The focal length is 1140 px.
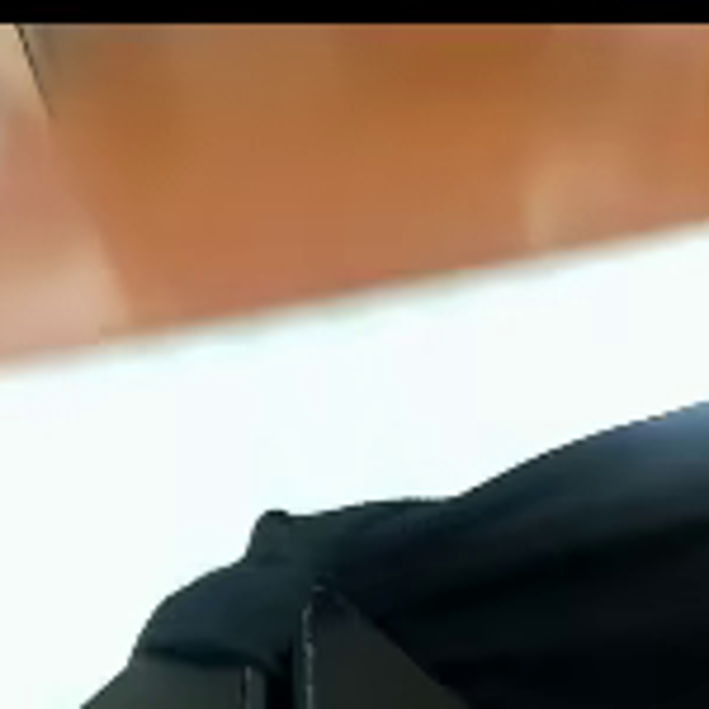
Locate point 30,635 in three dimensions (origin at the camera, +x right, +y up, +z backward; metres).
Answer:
(-0.209, -0.181, -0.712)

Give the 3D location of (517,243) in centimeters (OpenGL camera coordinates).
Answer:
(12.8, 8.7, -91.0)

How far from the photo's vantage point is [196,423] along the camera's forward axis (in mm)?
823

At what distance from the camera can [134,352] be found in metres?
0.867

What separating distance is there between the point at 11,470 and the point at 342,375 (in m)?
0.250

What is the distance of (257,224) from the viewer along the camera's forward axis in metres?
0.905

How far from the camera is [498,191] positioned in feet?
3.076

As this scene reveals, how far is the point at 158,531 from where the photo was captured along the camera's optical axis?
2.500 feet

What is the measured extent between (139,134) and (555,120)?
13.03 inches

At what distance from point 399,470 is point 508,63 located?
349 mm

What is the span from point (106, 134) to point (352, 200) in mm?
198

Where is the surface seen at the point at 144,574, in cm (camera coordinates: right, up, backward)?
(-13.9, -14.6, -74.0)

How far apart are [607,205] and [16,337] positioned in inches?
18.95

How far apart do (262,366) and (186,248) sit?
4.83 inches

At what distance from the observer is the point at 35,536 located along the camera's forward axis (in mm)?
762

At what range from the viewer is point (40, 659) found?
0.700 m

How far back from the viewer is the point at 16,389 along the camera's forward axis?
0.844 meters

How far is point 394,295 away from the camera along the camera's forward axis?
888mm
